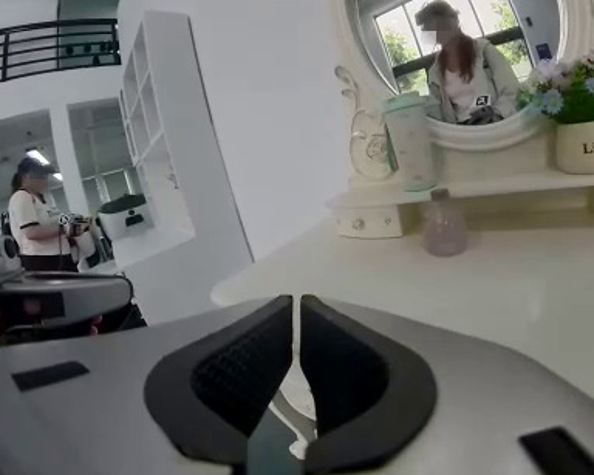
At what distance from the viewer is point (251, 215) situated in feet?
3.593

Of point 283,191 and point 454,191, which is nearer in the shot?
point 454,191

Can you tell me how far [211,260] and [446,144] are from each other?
103.7 cm

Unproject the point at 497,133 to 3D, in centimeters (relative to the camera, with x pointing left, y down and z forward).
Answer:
(-37.9, -17.5, 32.8)

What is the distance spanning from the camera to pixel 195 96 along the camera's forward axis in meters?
0.948

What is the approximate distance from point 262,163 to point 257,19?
541mm

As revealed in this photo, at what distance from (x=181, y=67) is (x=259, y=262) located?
1.031 metres

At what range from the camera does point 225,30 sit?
70.5 cm

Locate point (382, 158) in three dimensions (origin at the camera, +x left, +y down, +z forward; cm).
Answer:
(-20.5, -18.1, 51.1)

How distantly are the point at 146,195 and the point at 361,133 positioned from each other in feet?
5.638

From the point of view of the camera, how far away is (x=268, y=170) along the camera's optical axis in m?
0.877

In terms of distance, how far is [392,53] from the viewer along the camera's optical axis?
1.312 feet

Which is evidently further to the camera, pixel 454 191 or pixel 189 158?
pixel 189 158

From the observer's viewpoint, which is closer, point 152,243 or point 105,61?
point 152,243

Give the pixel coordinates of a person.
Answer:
(37, 218)

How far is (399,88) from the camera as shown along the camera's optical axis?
428mm

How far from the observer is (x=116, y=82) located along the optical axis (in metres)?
2.198

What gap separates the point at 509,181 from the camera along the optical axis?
1.029 ft
